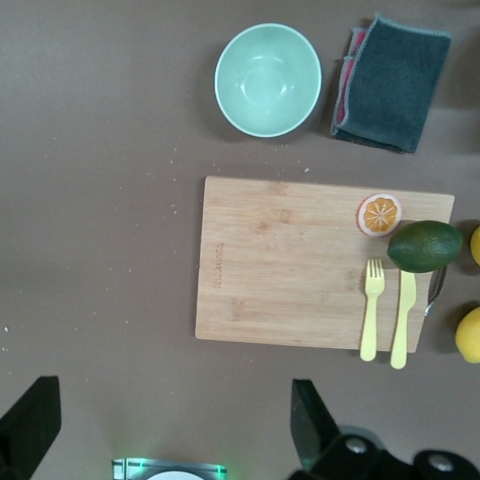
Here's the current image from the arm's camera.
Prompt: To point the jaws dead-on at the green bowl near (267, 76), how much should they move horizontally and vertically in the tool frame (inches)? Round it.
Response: 4 in right, 9 in up

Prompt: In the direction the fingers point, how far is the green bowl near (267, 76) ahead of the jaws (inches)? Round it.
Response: 13 in

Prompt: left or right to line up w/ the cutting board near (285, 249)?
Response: right

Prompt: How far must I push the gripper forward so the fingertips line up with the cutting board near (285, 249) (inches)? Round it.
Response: 15 in

